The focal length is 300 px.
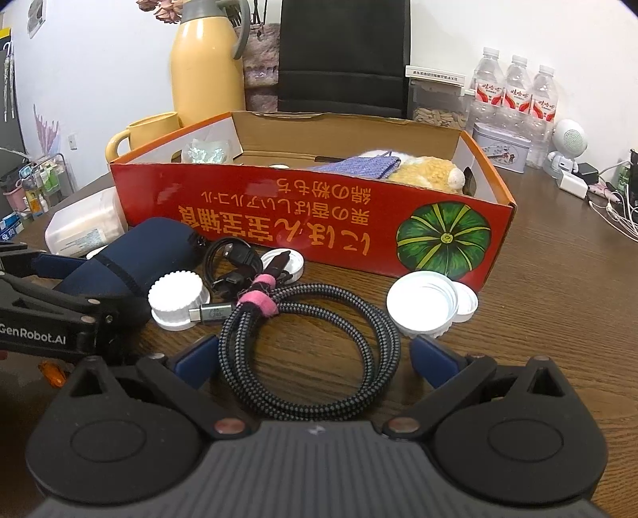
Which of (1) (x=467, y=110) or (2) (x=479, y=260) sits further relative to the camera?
(1) (x=467, y=110)

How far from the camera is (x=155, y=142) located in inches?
10.28

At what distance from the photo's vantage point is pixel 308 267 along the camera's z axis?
20.8cm

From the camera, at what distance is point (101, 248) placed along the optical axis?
0.226m

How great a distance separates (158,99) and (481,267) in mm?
1030

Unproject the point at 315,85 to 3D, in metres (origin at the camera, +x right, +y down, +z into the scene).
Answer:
(-0.007, -0.346, 0.496)

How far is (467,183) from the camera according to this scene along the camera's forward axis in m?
0.253

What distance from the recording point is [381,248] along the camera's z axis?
18.8cm

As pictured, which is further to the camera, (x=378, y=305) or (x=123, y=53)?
(x=123, y=53)

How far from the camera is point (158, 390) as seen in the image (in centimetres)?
6.5

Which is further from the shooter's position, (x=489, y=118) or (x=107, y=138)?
(x=107, y=138)

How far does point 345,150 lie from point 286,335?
0.293 m

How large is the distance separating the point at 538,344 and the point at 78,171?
1.857 metres

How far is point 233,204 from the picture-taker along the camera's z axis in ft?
0.655

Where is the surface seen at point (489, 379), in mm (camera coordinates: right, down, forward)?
(50, 33, 73)

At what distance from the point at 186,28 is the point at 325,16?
249 millimetres

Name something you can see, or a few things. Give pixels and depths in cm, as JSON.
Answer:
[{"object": "bench", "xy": [559, 302], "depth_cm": 18.1}]

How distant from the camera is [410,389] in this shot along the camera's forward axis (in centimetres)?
13.0
